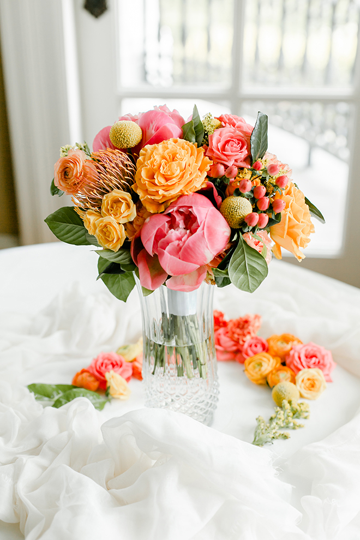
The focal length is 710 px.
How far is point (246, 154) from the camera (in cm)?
81.5
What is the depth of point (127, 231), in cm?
81.9
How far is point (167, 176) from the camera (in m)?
0.770
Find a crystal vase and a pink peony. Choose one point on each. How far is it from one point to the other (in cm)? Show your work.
Crystal vase: pixel (180, 351), depth ≈ 92.4 cm
Pink peony: pixel (180, 243), depth ≈ 77.7 cm
Difference in the image plane ≈ 13.6 cm
Depth difference = 92.4 - 77.7 = 14.7 cm
Total distance = √(difference in the image plane² + depth difference²) = √(13.6² + 14.7²) = 20.0 cm
